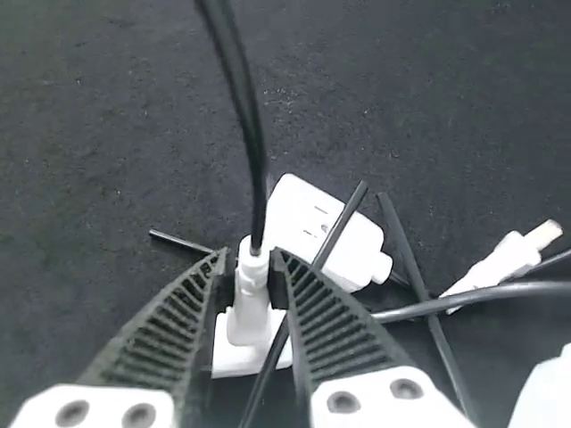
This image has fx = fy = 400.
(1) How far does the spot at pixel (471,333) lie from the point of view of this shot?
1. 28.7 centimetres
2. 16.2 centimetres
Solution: 2
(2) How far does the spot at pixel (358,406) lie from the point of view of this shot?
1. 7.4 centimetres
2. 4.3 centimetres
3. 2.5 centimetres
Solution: 1
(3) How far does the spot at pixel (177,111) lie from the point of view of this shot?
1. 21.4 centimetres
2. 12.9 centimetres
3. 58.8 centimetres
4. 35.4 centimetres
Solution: 1
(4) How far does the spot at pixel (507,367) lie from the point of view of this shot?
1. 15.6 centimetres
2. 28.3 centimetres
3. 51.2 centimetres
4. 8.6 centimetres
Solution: 1
